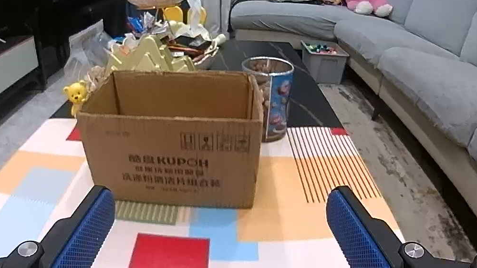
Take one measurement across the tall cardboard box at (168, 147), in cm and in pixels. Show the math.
Physical size ≈ 20.6 cm
Edge pixels: (166, 204), (171, 72)
Size in the image = √((171 - 166)² + (204 - 72)²) = 132 px
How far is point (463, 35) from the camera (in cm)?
126.0
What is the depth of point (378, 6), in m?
2.047
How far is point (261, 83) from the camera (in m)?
0.513
